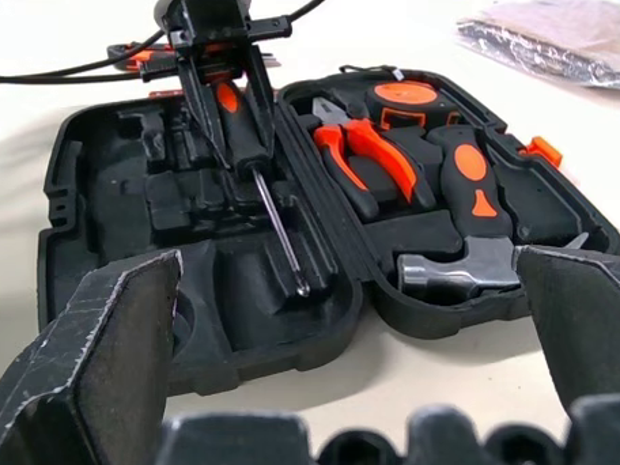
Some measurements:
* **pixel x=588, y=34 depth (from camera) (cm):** 50.9
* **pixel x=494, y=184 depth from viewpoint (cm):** 31.2
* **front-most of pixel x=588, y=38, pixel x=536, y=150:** pixel x=536, y=150
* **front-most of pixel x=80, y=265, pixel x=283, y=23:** pixel x=80, y=265
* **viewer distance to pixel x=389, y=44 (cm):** 58.3
